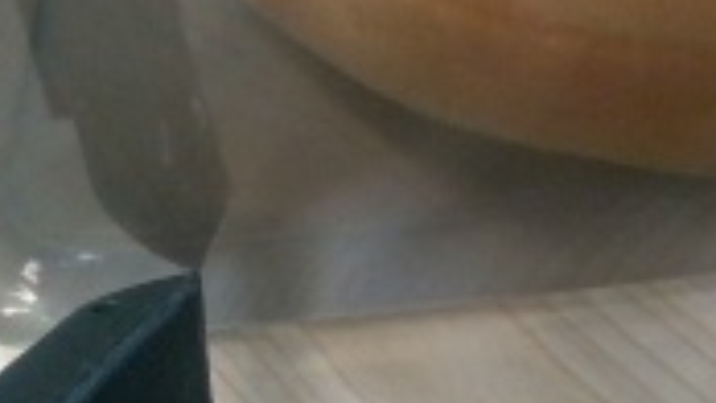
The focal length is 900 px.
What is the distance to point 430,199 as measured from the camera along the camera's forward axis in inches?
5.12

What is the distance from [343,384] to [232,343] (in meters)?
0.017

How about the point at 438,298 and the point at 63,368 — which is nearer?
the point at 63,368

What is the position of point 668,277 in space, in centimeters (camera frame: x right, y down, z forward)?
(4.3, 1.0, 11.8)

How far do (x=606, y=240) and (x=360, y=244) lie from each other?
3.5 cm

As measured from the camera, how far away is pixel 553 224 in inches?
4.94

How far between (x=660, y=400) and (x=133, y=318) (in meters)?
0.066

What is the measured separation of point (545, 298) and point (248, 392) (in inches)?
1.63

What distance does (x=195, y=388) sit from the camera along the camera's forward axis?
8.7 cm

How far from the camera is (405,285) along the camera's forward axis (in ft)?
0.406

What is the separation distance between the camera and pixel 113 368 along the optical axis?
7.3 cm

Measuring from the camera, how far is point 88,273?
0.119 meters

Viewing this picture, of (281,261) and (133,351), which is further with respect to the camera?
(281,261)

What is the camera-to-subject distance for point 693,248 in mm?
120

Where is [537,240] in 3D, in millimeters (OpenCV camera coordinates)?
(25, 6, 125)

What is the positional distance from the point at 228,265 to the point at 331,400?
2.4 cm

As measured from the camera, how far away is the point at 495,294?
12.1 centimetres

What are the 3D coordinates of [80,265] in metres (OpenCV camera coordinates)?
(-0.035, 0.008, 0.120)

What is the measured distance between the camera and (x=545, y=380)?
0.113 meters

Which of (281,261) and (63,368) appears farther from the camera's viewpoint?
(281,261)
